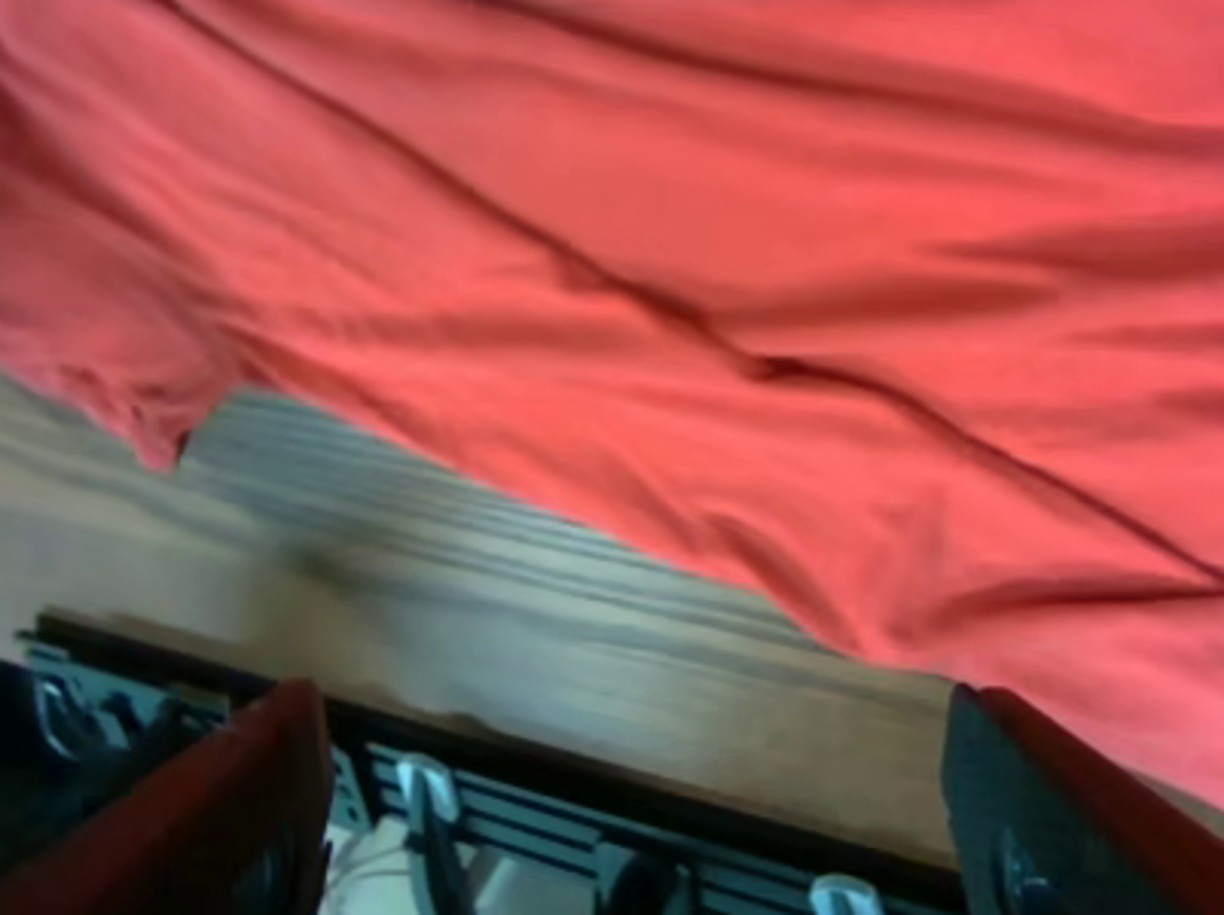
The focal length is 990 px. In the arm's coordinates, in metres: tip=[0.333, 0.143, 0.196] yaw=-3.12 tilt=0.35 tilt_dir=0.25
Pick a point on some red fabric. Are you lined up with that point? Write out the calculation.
Red fabric: pixel (950, 205)
Where the gripper would land: (923, 143)
Gap right in the picture ≈ 0.010 m
Gap up in the picture ≈ -0.017 m
Picture right, in the arm's axes = (cos(yaw), sin(yaw)) = (cos(-3.12), sin(-3.12)) = (-1.000, -0.022)
Picture up, in the arm's axes = (-sin(yaw), cos(yaw)) = (0.022, -1.000)
Move = gap right * picture right + gap up * picture up = 0.010 * (-1.000, -0.022) + (-0.017) * (0.022, -1.000) = (-0.010, 0.017) m
Target = tip + move = (0.333, 0.143) + (-0.010, 0.017) = (0.323, 0.160) m
Length of the move = sqrt((-0.010)^2 + 0.017^2) = 0.01972 m
Lined up (within 0.02 m)? 0.01972 < 0.02, so yes
